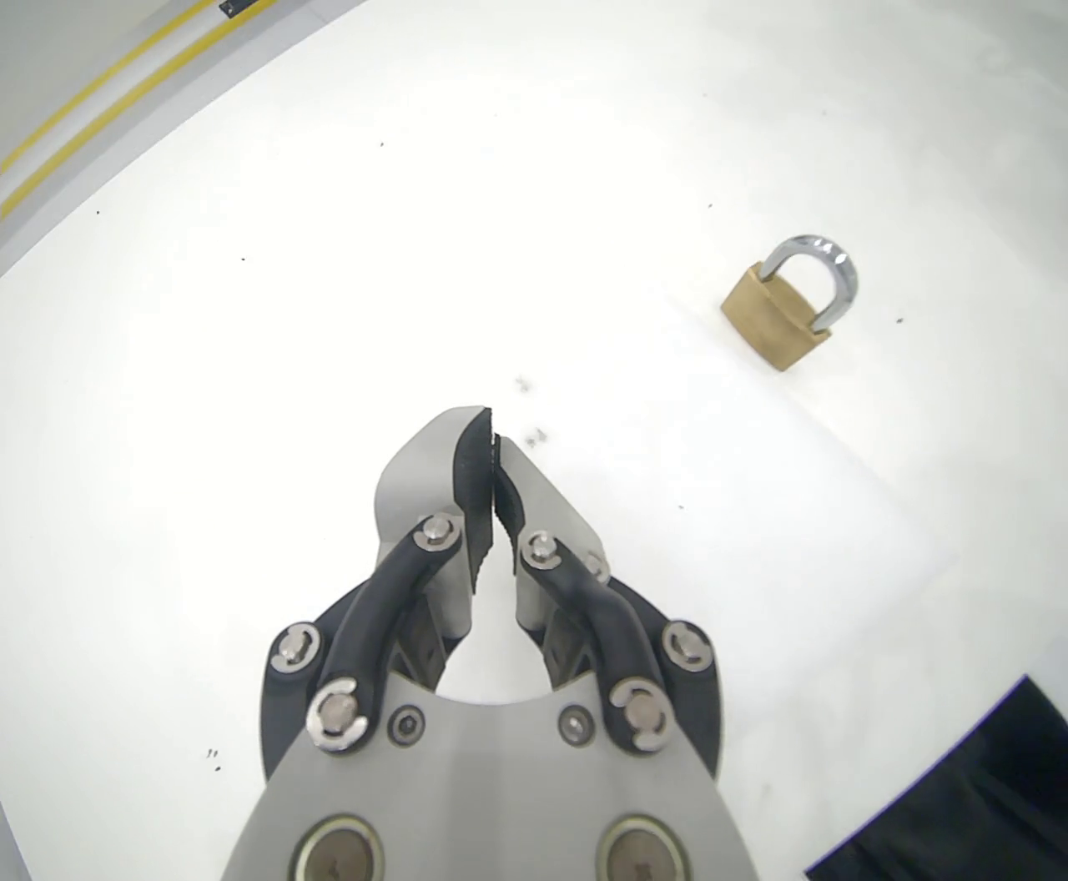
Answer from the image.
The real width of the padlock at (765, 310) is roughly 0.056m.
